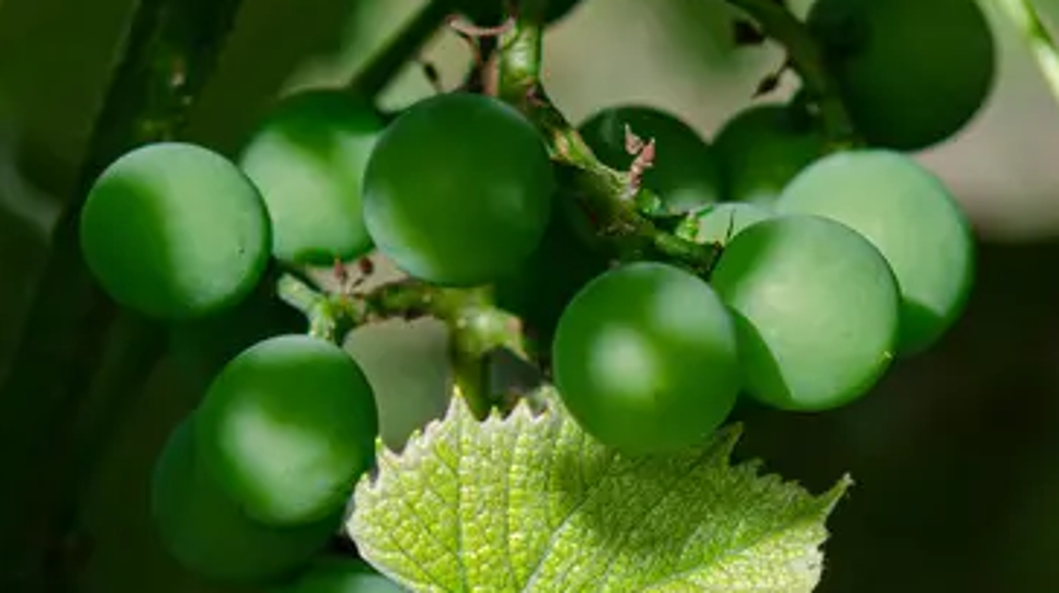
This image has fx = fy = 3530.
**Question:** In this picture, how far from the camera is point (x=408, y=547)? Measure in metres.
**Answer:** 0.237 metres

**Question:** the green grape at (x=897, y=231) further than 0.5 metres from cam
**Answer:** no

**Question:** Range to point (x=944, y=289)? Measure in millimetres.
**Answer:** 253 millimetres

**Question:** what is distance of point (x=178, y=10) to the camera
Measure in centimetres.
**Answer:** 26.1 centimetres

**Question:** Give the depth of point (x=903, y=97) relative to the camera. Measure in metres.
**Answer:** 0.265 metres

